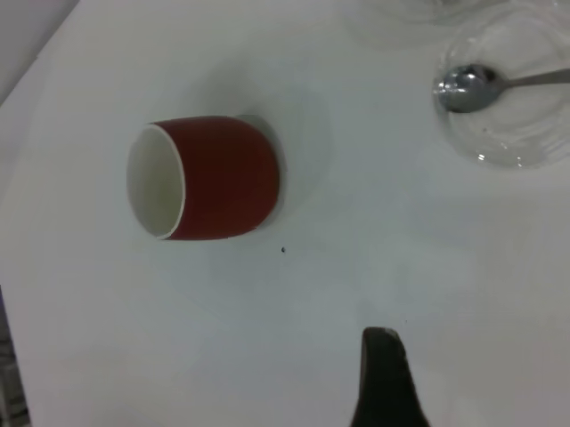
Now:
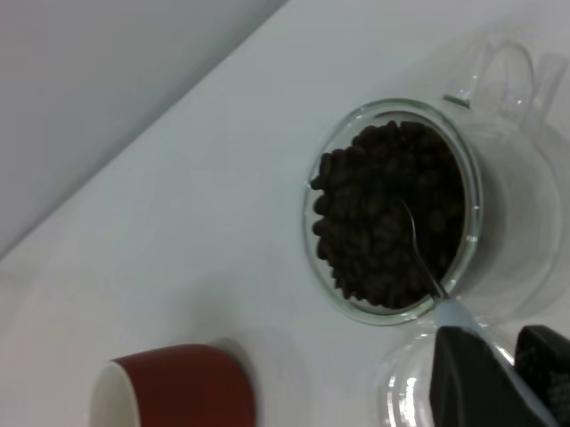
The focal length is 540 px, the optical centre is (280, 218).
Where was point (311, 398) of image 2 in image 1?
[332, 134]
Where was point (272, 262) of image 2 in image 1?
[280, 25]
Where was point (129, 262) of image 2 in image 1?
[129, 82]
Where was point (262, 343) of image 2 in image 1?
[278, 105]
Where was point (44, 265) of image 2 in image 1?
[36, 119]
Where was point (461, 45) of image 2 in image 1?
out of view
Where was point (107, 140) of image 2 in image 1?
out of view
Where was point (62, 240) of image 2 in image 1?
[52, 87]
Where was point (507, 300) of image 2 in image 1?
out of view
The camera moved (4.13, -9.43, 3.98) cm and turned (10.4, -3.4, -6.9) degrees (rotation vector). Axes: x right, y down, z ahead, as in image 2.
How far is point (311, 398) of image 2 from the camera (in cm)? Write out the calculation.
Match in image 1: (332, 134)
Lens distortion: small
With the camera's turn undone = (332, 134) rotated by (-10.4, 3.4, 6.9) degrees = (368, 241)
Parallax in y = 241 - 398 = -157 px
Pixels from centre = 241 - 218 = 23 px
Depth = (focal length * move down - pixels from centre * move ahead) / parallax = (540 * (-9.43) - 23 * 3.98) / (-157) = (-5092.2 - 91.54) / (-157) = -5183.74 / (-157) = 33.0 cm
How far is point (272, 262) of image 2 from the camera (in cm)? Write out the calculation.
Match in image 1: (280, 25)
Lens distortion: small
With the camera's turn undone = (280, 25) rotated by (-10.4, 3.4, 6.9) degrees = (328, 133)
Parallax in y = 133 - 262 = -129 px
Pixels from centre = 133 - 218 = -85 px
Depth = (focal length * move down - pixels from centre * move ahead) / parallax = (540 * (-9.43) - (-85) * 3.98) / (-129) = (-5092.2 - (-338.3)) / (-129) = -4753.9 / (-129) = 36.9 cm
